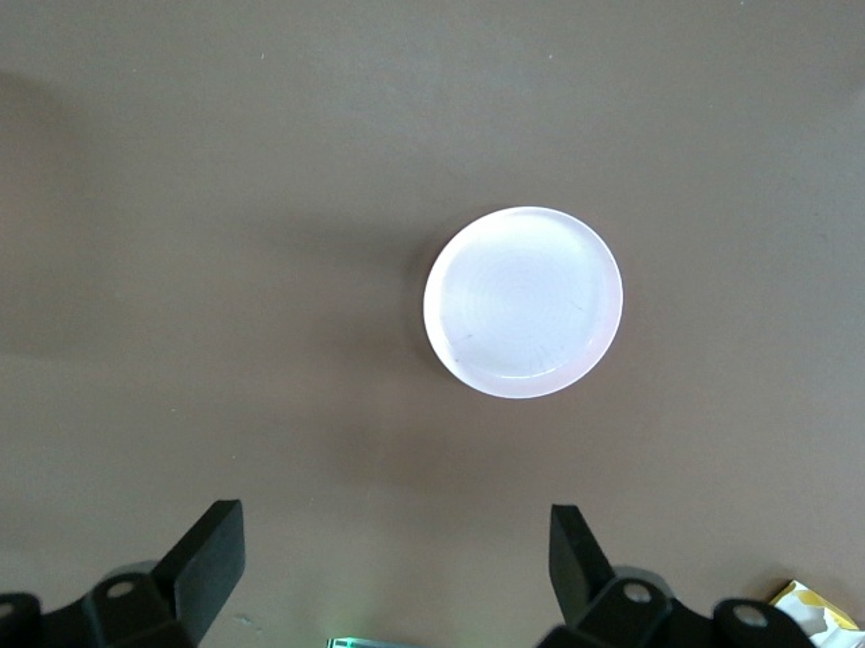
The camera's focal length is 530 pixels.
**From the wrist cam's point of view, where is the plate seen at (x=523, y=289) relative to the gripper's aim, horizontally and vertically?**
Right 96 millimeters, up 56 millimeters

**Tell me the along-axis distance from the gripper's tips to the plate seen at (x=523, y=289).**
About 337 millimeters

